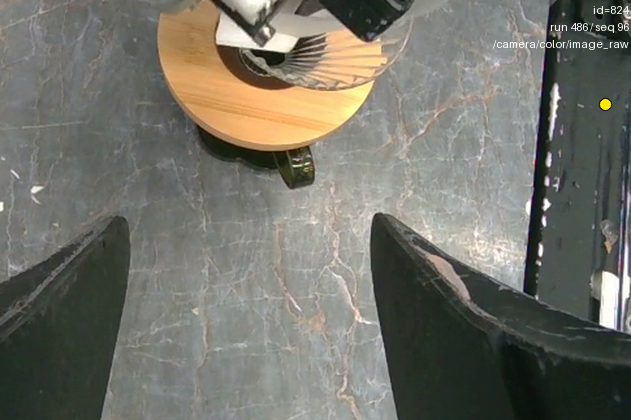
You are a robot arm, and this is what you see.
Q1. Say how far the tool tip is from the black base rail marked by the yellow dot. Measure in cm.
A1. 38.6

